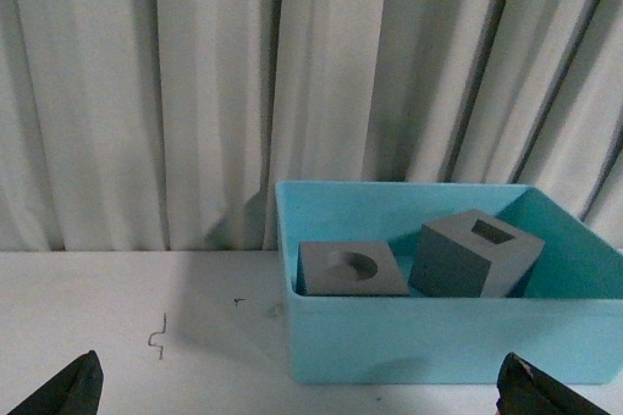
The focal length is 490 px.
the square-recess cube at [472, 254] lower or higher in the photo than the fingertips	higher
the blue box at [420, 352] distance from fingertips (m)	0.35
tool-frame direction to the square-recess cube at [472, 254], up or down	down
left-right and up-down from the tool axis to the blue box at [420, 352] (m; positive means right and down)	(0.14, 0.21)
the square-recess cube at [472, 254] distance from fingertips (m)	0.43
